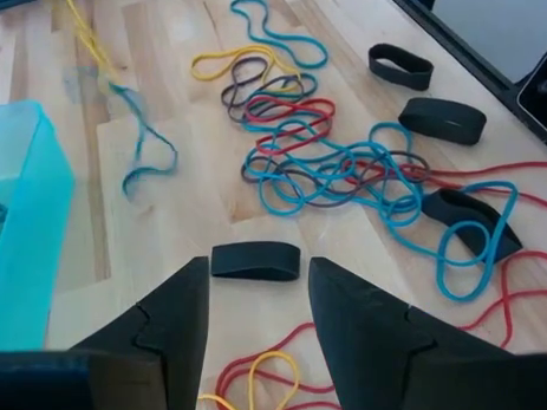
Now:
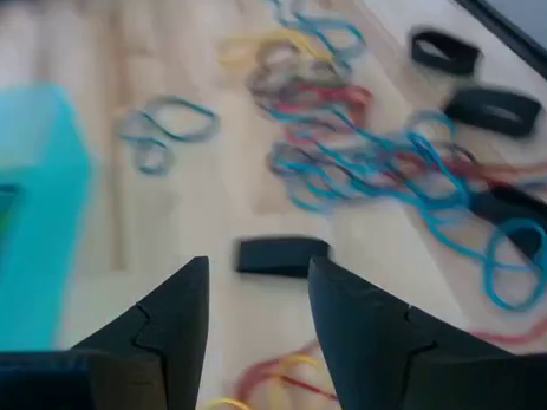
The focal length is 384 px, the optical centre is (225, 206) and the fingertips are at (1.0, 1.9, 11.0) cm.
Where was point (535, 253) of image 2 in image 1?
[481, 250]
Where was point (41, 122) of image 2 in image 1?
[22, 139]
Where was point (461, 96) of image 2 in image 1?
[413, 106]
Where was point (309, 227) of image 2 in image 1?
[279, 232]
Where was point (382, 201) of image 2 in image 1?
[345, 206]
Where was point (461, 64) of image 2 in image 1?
[417, 79]
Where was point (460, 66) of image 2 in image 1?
[416, 81]
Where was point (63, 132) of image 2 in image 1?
[42, 148]
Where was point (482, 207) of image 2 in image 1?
[434, 209]
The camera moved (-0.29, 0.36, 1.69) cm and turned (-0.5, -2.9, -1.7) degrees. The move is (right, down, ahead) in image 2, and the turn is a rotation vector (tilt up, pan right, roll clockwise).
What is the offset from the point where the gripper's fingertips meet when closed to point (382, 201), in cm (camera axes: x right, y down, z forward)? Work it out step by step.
Match in image 1: (345, 206)
Lens distortion: small
Without the rotation = (345, 206) rotated by (0.5, 2.9, 1.7) degrees = (367, 207)
Disparity in x = 367 - 382 = -15 px
Pixels from centre = 367 - 225 = 142 px
Depth = (focal length * move right - pixels from centre * move ahead) / disparity = (384 * (-0.29) - 142 * 1.69) / (-15) = (-111.36 - 239.98) / (-15) = -351.34 / (-15) = 23.4 cm
Right of the camera = (x - centre x) * depth / focal length = (382 - 225) * 23.4 / 384 = 9.6 cm
Down from the camera = (y - centre y) * depth / focal length = (201 - 206) * 23.4 / 384 = -0.3 cm
From the fingertips = (right, down, depth) - fingertips = (9.6, -0.3, 23.4) - (1.0, 1.9, 11.0) = (8.6, -2.2, 12.4) cm
Between the fingers? no
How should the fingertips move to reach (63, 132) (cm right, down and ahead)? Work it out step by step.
Match in image 1: (42, 148)
Lens distortion: small
Without the rotation = (42, 148) rotated by (0.5, 2.9, 1.7) degrees = (67, 141)
Disparity in y = 141 - 132 = 9 px, too small to triangulate
Depth ≈ 25.0 cm
Right of the camera = (x - centre x) * depth / focal length = (63 - 225) * 25.0 / 384 = -10.5 cm
Down from the camera = (y - centre y) * depth / focal length = (132 - 206) * 25.0 / 384 = -4.8 cm
From the fingertips = (right, down, depth) - fingertips = (-10.5, -4.8, 25.0) - (1.0, 1.9, 11.0) = (-11.5, -6.7, 14.0) cm
Between the fingers? no
